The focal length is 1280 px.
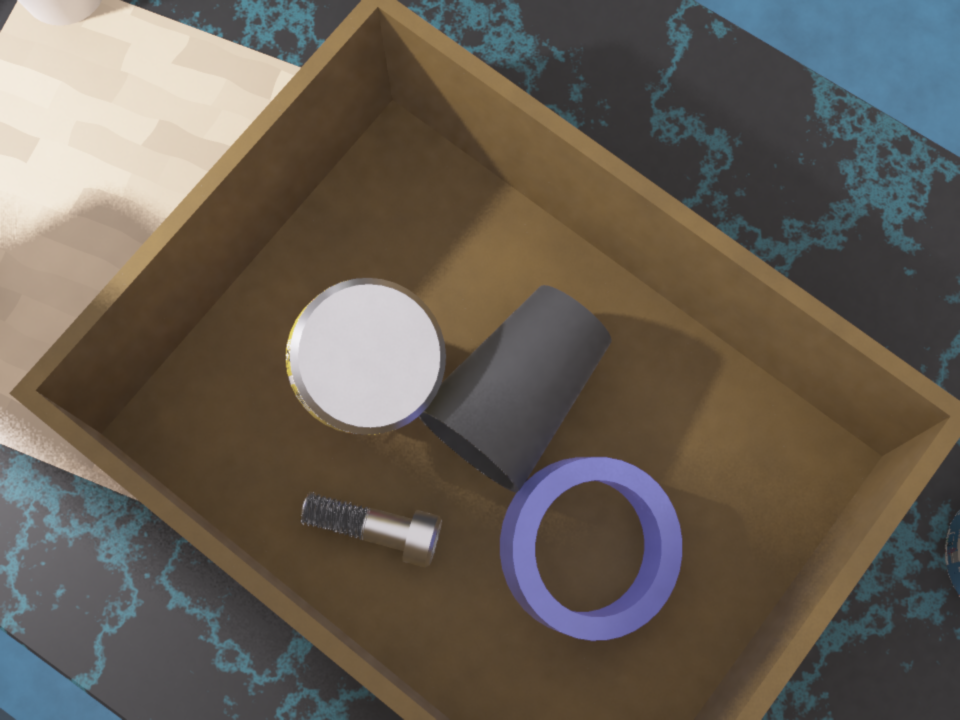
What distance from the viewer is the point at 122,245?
809 millimetres

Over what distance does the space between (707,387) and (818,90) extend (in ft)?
0.714

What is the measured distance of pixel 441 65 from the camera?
0.725m

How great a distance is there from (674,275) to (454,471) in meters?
0.176

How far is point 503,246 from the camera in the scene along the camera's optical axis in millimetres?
804

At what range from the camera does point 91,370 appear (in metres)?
0.705

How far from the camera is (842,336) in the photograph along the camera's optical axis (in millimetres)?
667

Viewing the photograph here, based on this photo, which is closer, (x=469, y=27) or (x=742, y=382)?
(x=742, y=382)

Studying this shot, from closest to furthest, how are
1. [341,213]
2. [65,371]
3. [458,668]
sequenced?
[65,371]
[458,668]
[341,213]

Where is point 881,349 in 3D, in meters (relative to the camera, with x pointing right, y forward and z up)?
(0.209, 0.665, 0.005)

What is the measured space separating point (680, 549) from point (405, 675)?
0.573ft

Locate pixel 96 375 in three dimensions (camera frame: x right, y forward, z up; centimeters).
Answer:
(-21.5, 71.5, -0.9)

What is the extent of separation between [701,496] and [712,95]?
266 millimetres

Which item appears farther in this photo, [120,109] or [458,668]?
[120,109]

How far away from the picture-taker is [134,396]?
78.1cm

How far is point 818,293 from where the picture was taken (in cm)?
80.1

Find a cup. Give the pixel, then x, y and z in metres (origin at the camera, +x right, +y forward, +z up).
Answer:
(518, 386), at (0.021, 0.708, -0.015)

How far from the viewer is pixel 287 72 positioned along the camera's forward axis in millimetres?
838

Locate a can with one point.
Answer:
(366, 356)
